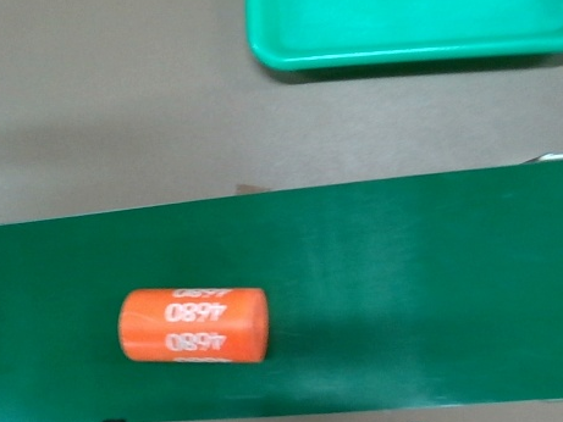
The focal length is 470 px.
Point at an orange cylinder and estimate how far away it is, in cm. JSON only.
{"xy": [167, 323], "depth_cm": 28.3}
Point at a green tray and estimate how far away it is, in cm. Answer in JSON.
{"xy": [312, 17], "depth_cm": 35.9}
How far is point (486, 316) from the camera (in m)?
0.294
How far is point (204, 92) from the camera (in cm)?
37.3
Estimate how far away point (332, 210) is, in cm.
29.9
